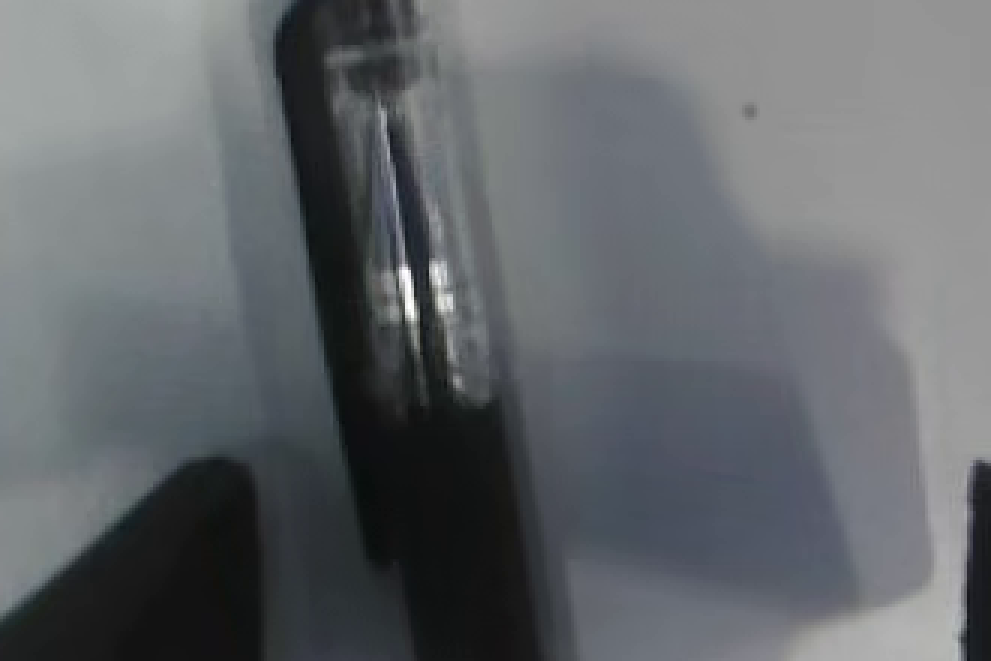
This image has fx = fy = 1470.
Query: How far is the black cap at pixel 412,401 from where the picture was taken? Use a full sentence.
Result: The depth of the black cap at pixel 412,401 is 11.5 cm.
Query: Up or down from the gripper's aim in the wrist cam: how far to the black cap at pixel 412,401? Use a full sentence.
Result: Seen from the wrist camera, the black cap at pixel 412,401 sits off the gripper axis vertically, at 1.5 cm up.
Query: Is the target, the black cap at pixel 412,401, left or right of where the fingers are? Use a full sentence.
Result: Relative to my fingers, the black cap at pixel 412,401 is on my left.
